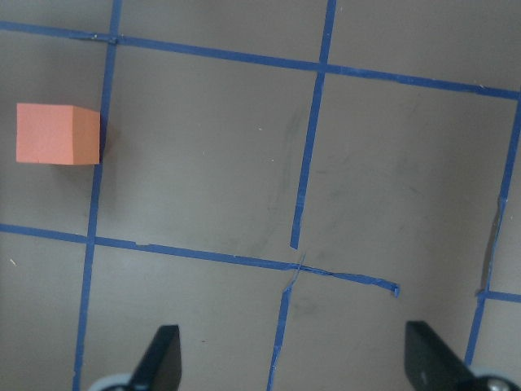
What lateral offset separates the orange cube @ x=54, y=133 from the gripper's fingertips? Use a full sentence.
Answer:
The horizontal offset in the image from the tool tip to the orange cube @ x=54, y=133 is 0.226 metres to the left.
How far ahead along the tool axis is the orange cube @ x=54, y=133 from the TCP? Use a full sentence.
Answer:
Along the tool axis, the orange cube @ x=54, y=133 sits beyond the tool tip by 0.234 metres.
